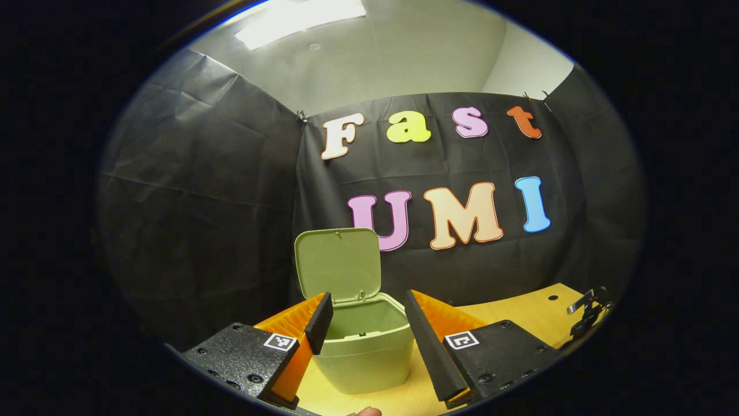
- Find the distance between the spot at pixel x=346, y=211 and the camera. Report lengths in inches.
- I'd estimate 35.2 inches.
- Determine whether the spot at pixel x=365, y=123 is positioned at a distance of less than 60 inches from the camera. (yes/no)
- yes
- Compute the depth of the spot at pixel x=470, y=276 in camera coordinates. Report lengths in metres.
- Roughly 0.677 metres from the viewpoint.
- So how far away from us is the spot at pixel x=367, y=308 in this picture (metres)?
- Looks like 0.390 metres.
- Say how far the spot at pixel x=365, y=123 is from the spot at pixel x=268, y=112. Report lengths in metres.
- Roughly 0.553 metres.
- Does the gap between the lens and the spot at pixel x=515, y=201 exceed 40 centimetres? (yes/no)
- yes
